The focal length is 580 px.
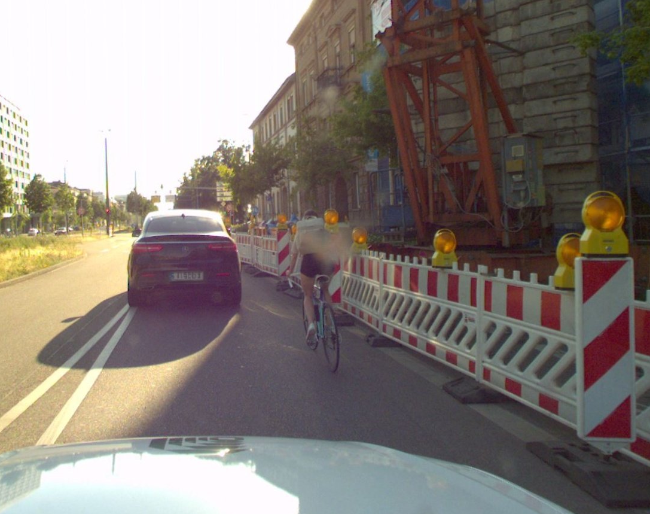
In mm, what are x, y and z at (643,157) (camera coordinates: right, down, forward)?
(6380, -2120, 13989)

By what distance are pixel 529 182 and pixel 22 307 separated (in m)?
8.41

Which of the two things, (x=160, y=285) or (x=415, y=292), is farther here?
(x=160, y=285)

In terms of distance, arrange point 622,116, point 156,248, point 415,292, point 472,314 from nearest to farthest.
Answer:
point 472,314 → point 415,292 → point 156,248 → point 622,116

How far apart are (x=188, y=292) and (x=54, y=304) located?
2.79 meters

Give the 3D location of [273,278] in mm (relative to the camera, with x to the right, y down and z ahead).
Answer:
(-1462, 538, 15120)

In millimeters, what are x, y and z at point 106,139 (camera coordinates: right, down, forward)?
(-25379, -13318, 62516)

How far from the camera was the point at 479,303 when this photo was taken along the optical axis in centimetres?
540

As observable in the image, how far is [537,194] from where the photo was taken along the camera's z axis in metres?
9.48

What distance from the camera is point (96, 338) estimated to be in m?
7.11

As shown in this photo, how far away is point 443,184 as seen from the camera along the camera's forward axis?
32.4ft

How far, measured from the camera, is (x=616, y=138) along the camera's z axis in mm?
12162

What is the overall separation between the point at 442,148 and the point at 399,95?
1234 millimetres

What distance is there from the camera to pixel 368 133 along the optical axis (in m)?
17.1

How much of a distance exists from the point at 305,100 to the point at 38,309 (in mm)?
35884

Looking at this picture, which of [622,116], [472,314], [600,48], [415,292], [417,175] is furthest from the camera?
[622,116]

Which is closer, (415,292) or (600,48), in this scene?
(415,292)

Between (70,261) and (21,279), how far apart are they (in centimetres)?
607

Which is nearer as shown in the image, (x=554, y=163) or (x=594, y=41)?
(x=594, y=41)

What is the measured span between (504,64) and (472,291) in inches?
266

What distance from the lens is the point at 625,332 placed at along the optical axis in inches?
155

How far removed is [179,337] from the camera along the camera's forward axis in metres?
7.46

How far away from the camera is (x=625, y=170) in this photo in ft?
47.6
